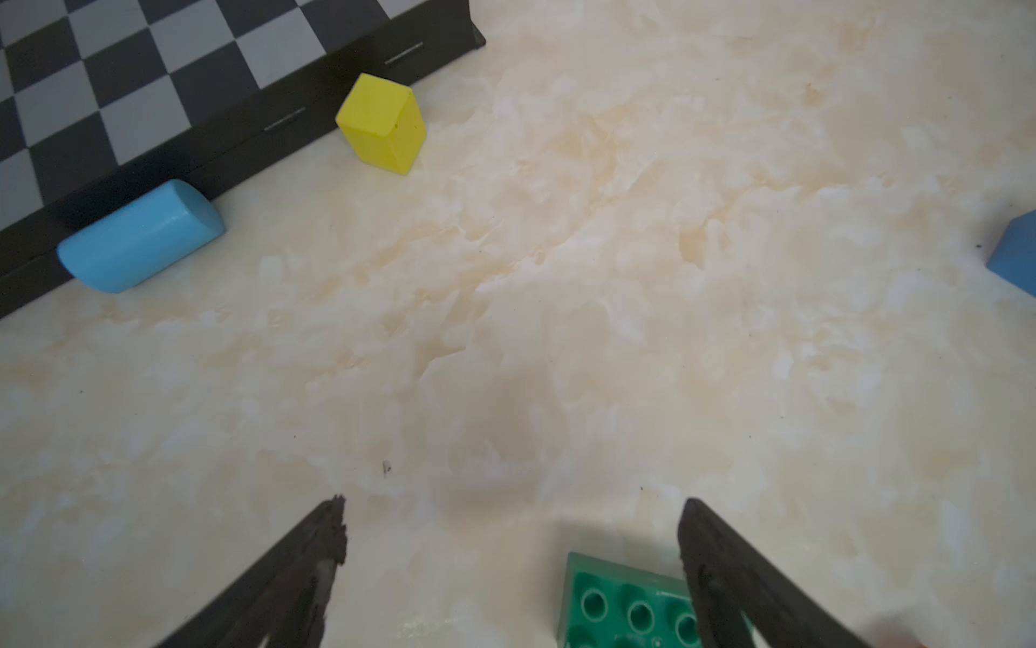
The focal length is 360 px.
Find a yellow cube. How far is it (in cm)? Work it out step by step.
Location: (379, 120)
Edge pixels: (364, 161), (401, 84)
Apparent size = √((401 − 364)² + (161 − 84)²) = 85 px
Real size ≈ 4.1 cm
Depth = focal length × real size / apparent size = 360 × 4.1 / 85 = 17.4 cm
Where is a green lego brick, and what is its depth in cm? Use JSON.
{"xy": [624, 606], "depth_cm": 12.5}
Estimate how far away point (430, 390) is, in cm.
16.9
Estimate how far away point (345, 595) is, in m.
0.148
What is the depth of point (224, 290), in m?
0.187
